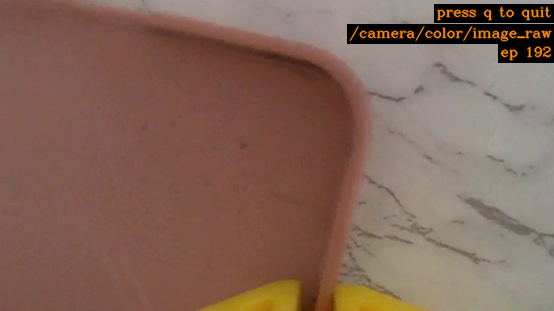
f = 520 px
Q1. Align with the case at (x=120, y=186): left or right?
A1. left

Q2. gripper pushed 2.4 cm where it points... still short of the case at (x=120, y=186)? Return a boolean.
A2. false

